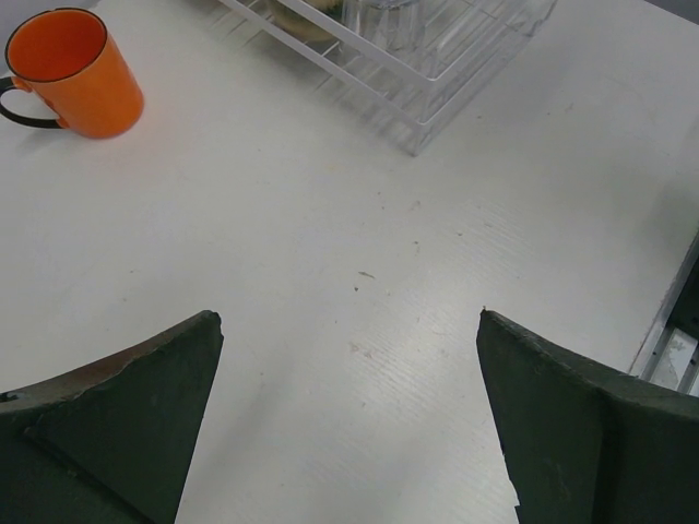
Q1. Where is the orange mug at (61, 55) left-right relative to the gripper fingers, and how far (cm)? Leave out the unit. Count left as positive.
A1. 28.5

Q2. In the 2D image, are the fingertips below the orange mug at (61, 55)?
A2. yes

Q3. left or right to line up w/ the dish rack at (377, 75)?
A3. right

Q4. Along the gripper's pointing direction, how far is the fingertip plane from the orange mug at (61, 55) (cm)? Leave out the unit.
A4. 33.7

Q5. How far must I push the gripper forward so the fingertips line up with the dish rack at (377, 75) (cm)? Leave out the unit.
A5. 38.4

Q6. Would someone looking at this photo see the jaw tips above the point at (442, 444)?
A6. yes

